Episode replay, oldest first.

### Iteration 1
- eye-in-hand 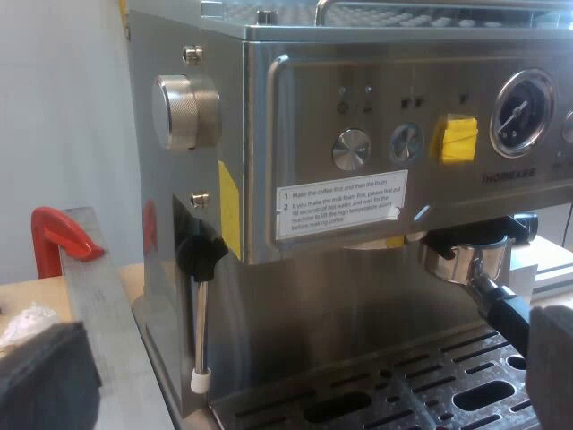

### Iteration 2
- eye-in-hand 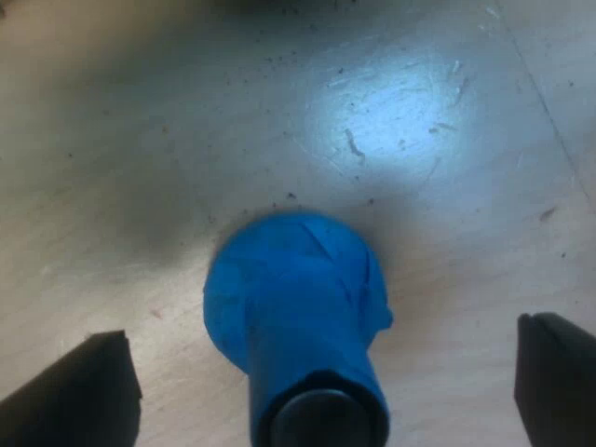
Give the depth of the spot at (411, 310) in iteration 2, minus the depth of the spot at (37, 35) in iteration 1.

-0.834 m

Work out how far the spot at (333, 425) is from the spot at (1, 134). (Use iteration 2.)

0.113 m

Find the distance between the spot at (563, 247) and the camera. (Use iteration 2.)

0.168 m

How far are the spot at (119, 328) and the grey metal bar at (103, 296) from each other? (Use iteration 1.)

0.063 m

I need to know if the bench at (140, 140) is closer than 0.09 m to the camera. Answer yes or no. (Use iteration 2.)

no

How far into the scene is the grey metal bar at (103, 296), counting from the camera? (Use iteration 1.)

0.540 m

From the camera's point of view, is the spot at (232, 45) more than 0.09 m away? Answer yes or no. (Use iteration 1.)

yes

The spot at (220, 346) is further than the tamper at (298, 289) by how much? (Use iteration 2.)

0.021 m

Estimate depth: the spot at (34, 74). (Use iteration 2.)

0.143 m

